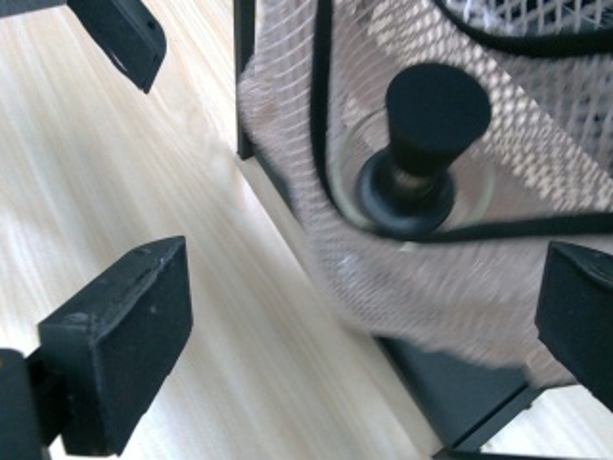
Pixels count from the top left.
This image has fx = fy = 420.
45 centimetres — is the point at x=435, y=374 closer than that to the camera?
yep

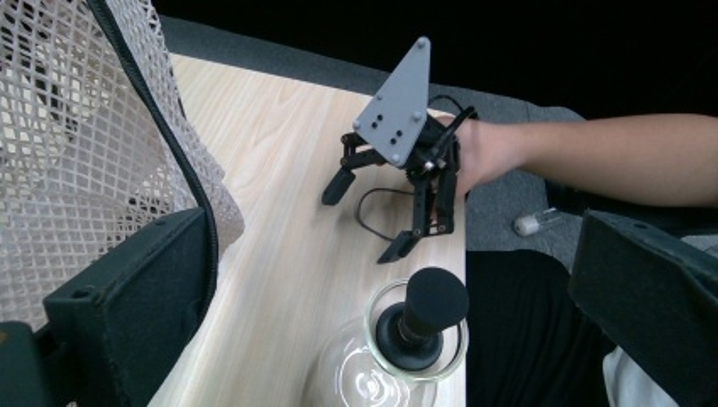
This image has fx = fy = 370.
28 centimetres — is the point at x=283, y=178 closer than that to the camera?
nope

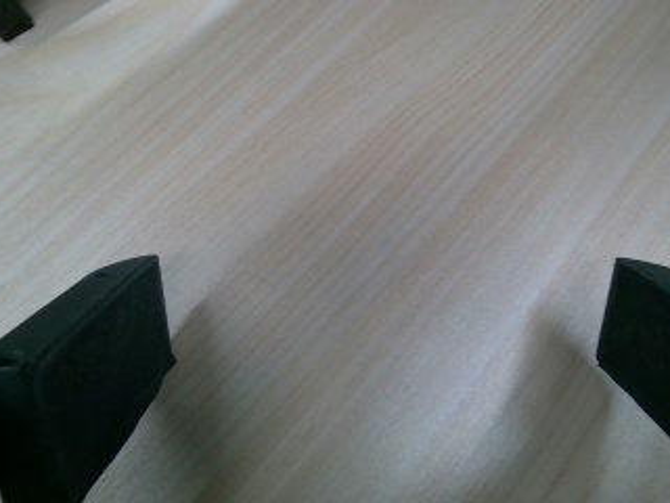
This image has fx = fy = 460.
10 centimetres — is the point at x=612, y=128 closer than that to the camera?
nope

